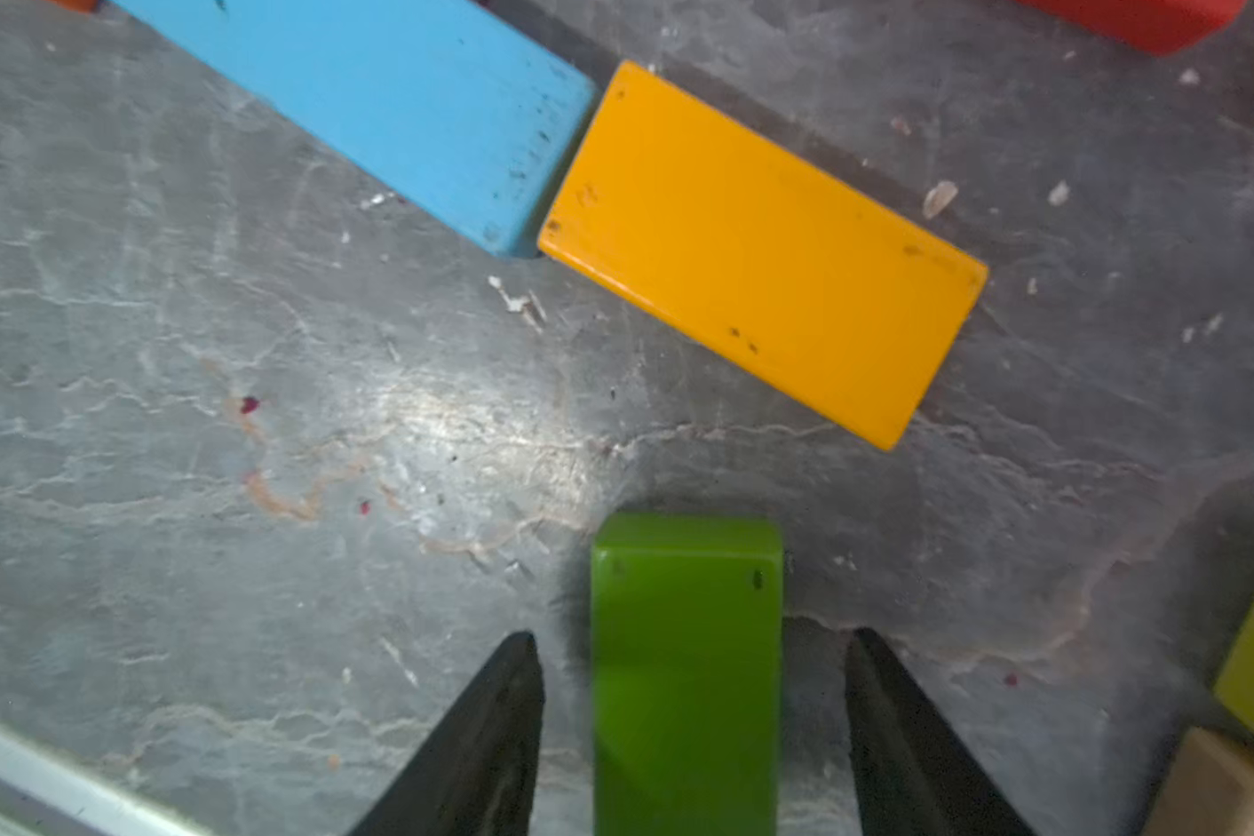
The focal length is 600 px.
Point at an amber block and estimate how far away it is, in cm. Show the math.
Location: (760, 251)
Opposite edges: (578, 153), (942, 362)
Span in the image = sqrt((942 - 578)**2 + (362 - 153)**2) = 420 px
Physical span ~ 6.0 cm
Depth = focal length * physical span / span in the image = 600 * 6.0 / 420 = 8.6 cm
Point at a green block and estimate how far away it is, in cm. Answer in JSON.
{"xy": [689, 711], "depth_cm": 9.2}
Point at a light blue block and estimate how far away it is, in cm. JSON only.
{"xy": [321, 26], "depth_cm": 9.0}
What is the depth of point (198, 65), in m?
0.107
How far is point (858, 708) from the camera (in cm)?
8.9
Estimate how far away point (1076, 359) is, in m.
0.100
